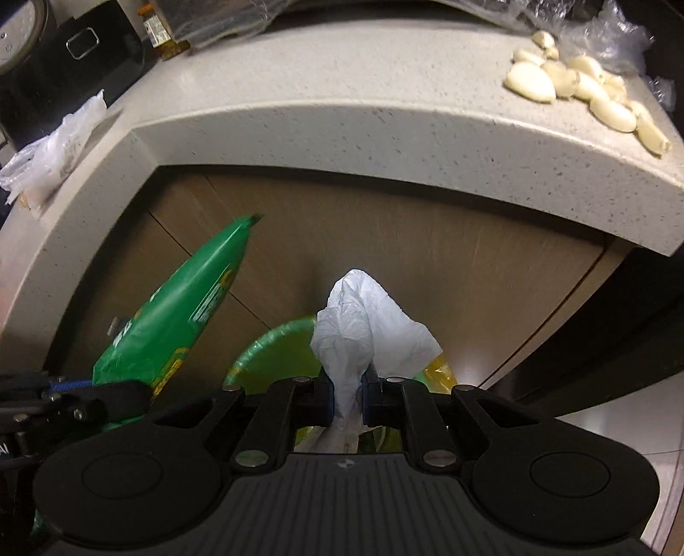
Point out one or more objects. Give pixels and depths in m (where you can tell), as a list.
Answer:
- desk (342, 128): 0.177 m
- green-lined bin (273, 355): 0.510 m
- black glossy box-shaped appliance (86, 56)
- pale speckled stone countertop (342, 107): 0.166 m
- white tissue (364, 324)
- small amber glass bottle (160, 30)

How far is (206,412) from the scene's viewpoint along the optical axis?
0.248ft

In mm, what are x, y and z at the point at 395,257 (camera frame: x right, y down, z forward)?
(47, -31, 305)

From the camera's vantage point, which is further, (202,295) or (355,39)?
(355,39)

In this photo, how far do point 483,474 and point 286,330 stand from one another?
46.7 centimetres

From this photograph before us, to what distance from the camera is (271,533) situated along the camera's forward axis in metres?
0.037

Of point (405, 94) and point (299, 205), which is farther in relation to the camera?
point (299, 205)

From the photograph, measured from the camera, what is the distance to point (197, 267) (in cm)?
16.0

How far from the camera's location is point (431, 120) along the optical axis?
0.496 feet

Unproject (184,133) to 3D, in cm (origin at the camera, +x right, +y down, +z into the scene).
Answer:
(-13.8, -13.2, 22.1)

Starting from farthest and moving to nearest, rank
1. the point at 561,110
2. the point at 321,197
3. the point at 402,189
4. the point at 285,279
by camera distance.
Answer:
the point at 285,279 → the point at 321,197 → the point at 402,189 → the point at 561,110

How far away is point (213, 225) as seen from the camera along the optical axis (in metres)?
0.358

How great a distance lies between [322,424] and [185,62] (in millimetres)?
494

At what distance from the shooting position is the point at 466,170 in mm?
169

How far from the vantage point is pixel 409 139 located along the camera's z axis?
0.167 meters

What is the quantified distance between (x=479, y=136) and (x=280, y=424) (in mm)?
163

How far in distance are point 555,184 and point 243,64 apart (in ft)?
0.984

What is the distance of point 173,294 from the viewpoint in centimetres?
15.4
